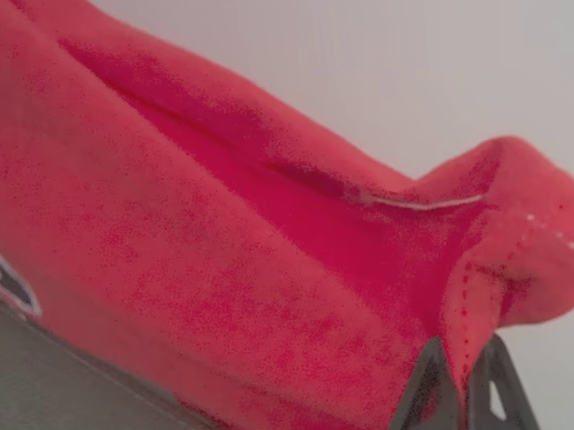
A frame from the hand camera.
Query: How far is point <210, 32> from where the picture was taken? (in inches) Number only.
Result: 11.0
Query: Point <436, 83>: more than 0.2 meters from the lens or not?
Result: Yep
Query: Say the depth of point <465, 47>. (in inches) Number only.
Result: 8.9
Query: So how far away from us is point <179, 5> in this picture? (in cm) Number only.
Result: 28.1
